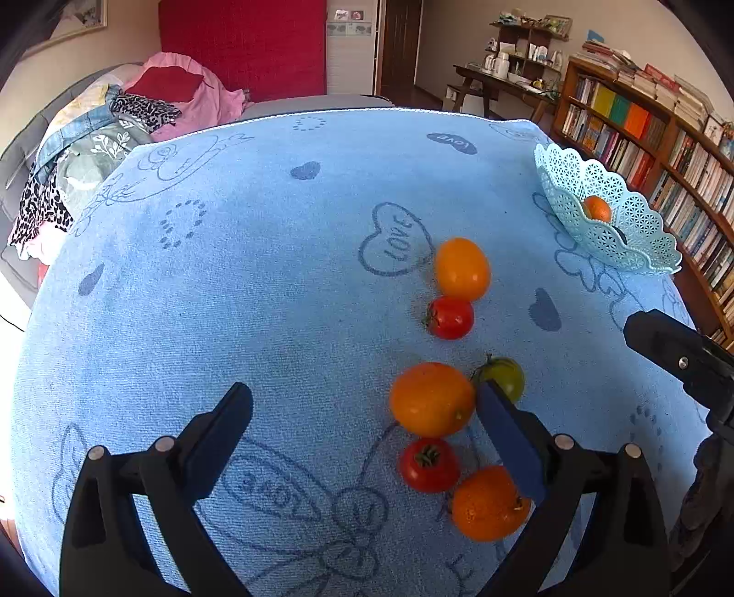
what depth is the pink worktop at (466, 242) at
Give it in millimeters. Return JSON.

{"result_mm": null}

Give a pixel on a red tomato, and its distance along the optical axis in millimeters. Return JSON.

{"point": [450, 317], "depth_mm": 152}

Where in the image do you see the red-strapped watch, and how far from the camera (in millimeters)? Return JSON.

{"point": null, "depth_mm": null}

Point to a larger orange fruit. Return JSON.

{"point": [431, 398]}

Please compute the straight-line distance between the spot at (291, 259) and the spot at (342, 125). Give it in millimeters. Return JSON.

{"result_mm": 277}

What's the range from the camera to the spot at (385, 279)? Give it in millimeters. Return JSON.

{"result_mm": 187}

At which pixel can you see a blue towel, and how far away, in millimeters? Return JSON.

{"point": [257, 276], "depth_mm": 180}

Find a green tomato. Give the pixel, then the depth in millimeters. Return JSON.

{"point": [503, 375], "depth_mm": 126}

